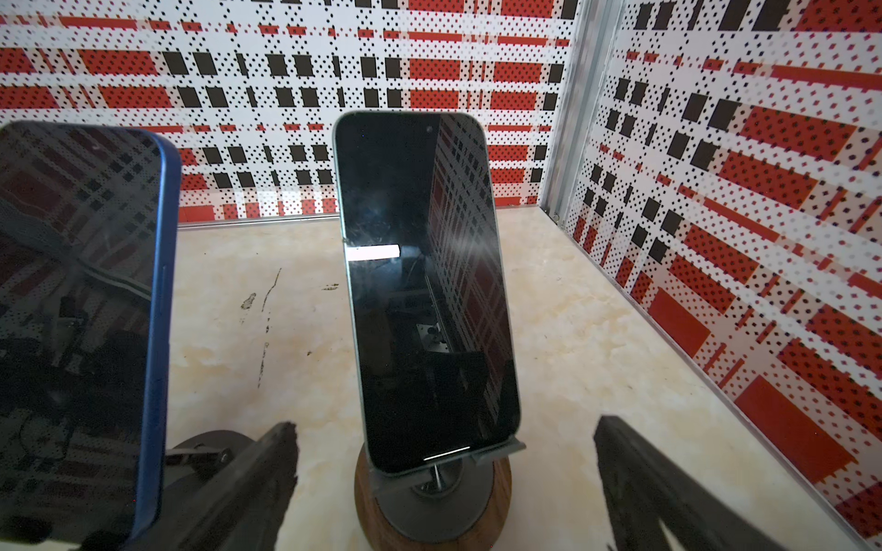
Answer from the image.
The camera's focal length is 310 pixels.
Operator: Robot: what's my move to the dark grey phone stand @ (433, 502) in my own frame, on all axes?
Robot: left: 0.2 inches / down: 3.8 inches / forward: 1.4 inches
